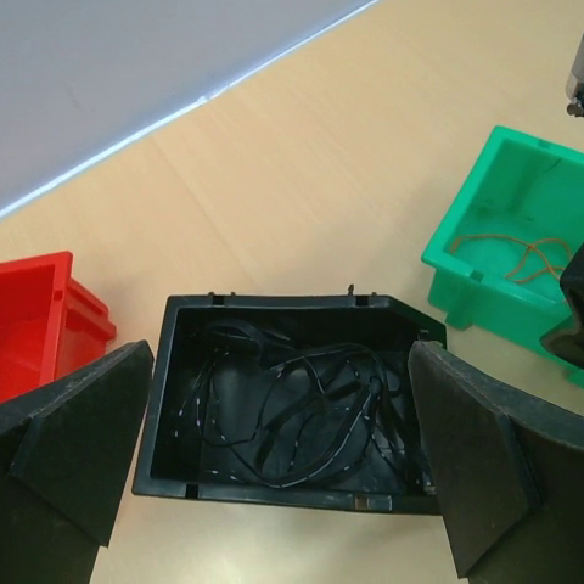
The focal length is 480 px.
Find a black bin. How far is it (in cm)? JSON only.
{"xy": [282, 400], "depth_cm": 34.2}
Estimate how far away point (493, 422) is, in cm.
8.8
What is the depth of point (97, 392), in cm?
11.2
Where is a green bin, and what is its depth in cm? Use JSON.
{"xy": [531, 189], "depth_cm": 34.5}
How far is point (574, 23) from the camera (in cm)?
45.8
